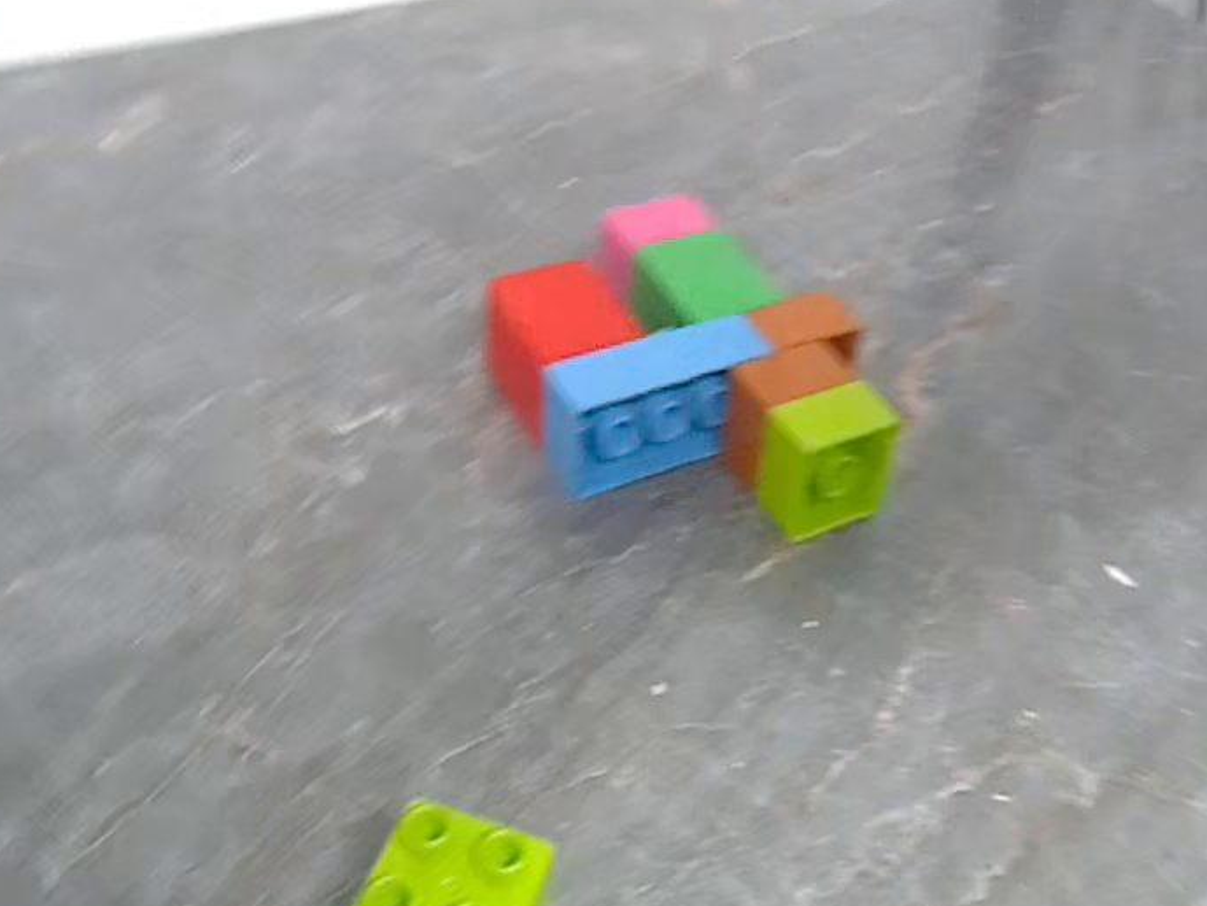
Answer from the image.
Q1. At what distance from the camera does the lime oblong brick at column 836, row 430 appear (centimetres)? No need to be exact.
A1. 32

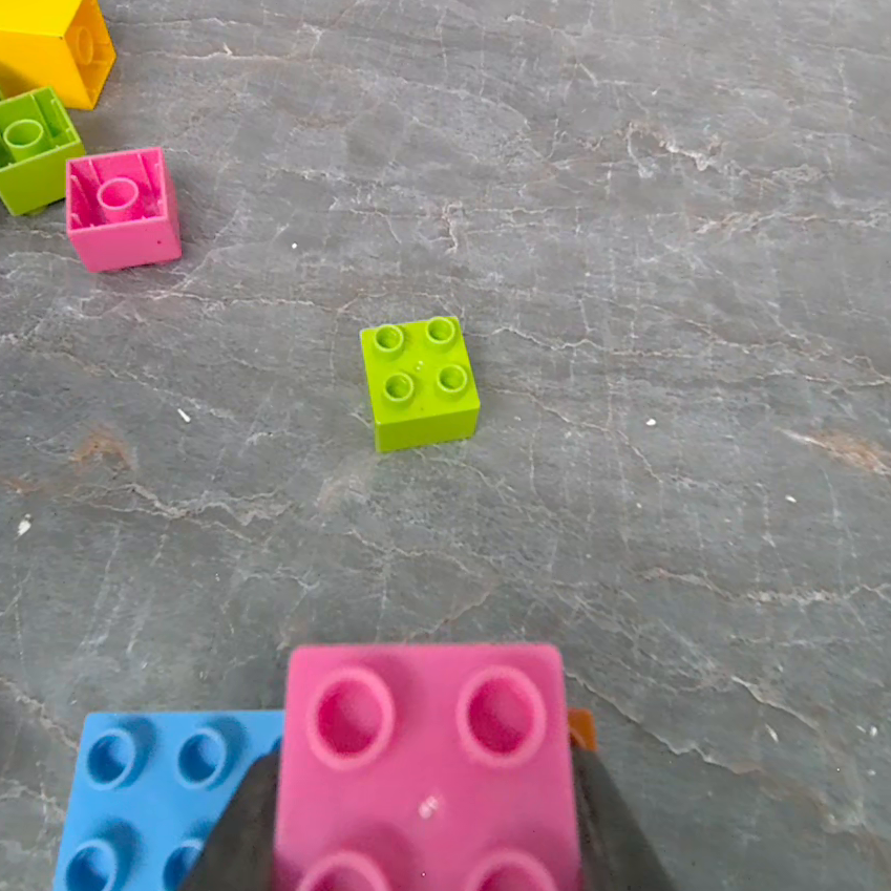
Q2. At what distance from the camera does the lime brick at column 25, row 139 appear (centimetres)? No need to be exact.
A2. 25

